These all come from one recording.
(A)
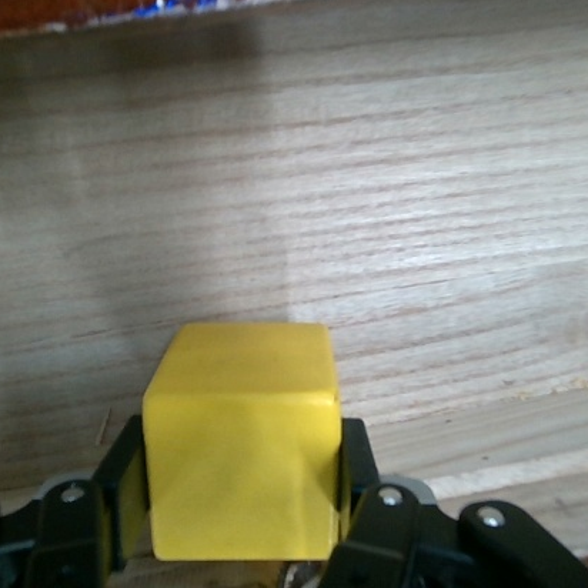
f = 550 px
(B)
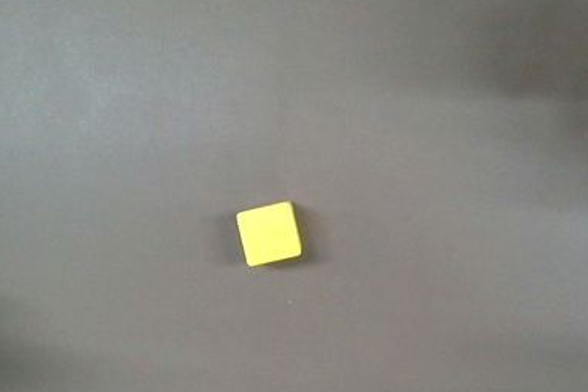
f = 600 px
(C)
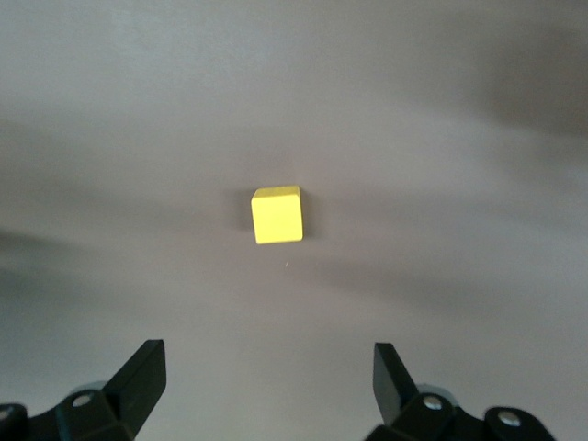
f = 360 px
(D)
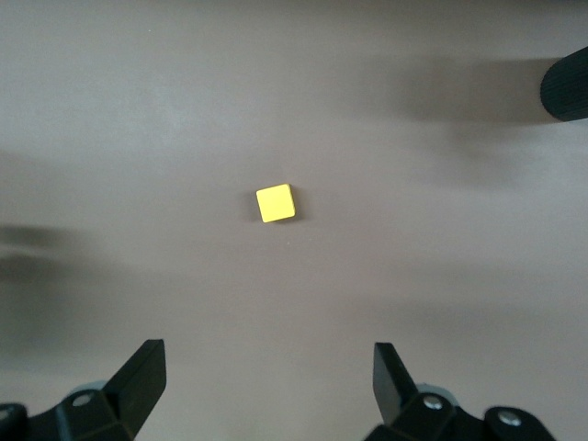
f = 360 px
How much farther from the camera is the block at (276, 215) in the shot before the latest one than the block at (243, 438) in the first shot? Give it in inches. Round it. 9 inches
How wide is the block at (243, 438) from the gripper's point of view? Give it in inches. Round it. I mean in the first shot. about 2 inches
